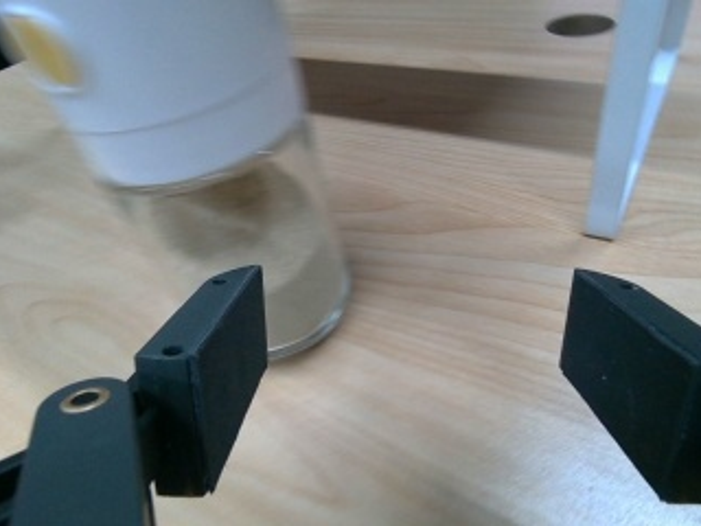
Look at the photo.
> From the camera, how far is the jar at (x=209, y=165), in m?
0.119 meters.
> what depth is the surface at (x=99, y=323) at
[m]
0.206 meters.
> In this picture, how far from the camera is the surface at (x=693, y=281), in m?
0.168 meters.
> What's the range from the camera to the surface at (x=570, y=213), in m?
0.205 meters.
